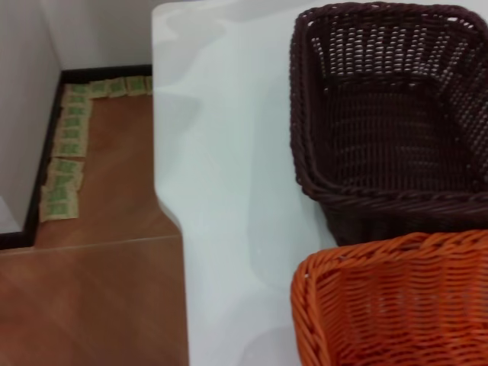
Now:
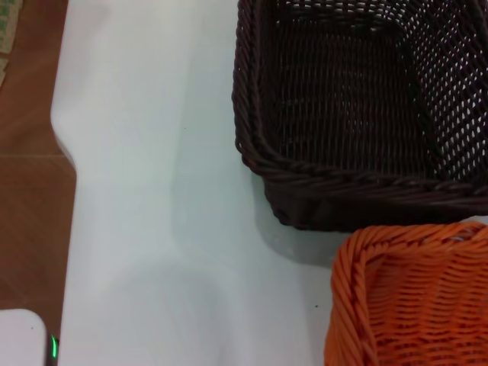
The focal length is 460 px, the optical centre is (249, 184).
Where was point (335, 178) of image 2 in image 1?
[383, 196]
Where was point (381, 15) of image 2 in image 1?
[417, 72]
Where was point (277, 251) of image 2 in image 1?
hidden
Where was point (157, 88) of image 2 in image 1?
[230, 150]
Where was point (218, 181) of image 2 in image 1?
[286, 219]
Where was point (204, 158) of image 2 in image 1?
[273, 202]
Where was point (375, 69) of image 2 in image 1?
[417, 117]
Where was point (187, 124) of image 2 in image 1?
[256, 176]
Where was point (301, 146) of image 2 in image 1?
[356, 184]
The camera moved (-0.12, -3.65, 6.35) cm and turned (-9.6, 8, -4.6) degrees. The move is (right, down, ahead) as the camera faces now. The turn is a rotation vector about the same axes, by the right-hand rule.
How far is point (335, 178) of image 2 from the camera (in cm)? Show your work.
Same point in image 1: (383, 196)
Lens distortion: small
Without the rotation = (383, 196) rotated by (9.6, -8, 4.6) degrees = (318, 127)
Disparity in y = 127 - 178 = -51 px
Pixels from centre = 127 - 184 = -57 px
Depth = (focal length × move down - pixels from centre × move ahead) / disparity = (460 × (-3.65) - (-57) × 6.35) / (-51) = (-1679 - (-361.95)) / (-51) = -1317.05 / (-51) = 25.8 cm
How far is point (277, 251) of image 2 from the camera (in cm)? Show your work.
Same point in image 1: hidden, so can't triangulate
Depth ≈ 33.6 cm
